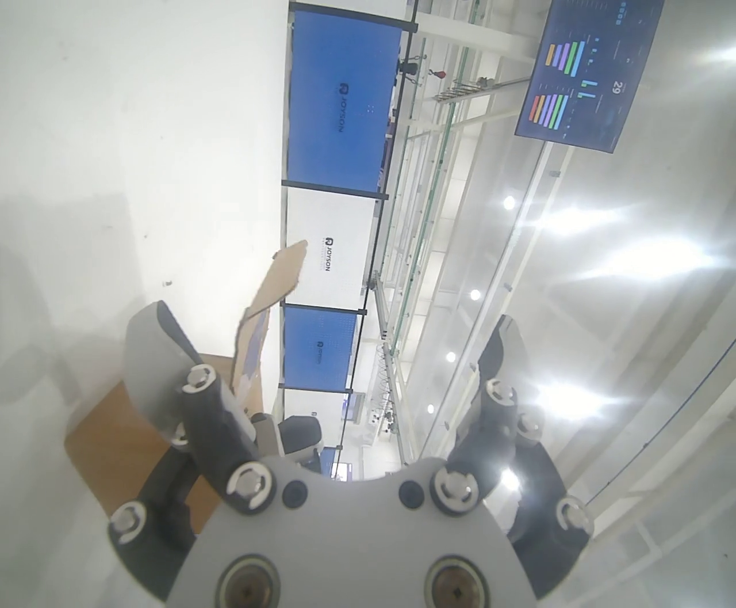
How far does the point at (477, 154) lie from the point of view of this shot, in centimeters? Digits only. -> 491.4
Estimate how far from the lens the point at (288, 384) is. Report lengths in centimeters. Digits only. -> 409.4
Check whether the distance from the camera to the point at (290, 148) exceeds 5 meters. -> No
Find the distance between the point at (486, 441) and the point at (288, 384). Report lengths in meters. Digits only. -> 4.317
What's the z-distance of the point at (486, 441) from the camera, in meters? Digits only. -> 0.073
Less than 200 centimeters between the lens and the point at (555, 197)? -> No
